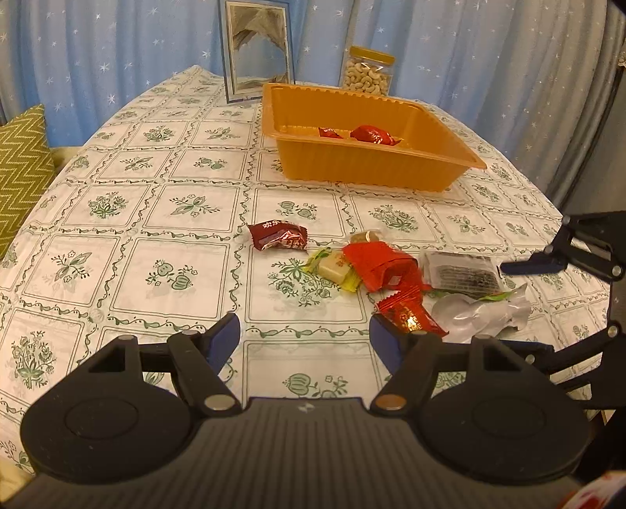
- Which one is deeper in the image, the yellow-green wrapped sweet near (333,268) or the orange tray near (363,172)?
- the orange tray
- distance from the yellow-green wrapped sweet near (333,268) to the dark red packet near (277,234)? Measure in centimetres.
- roughly 5.2 centimetres
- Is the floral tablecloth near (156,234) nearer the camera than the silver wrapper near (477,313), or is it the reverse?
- the silver wrapper
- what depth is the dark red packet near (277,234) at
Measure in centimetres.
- roughly 23.3 centimetres
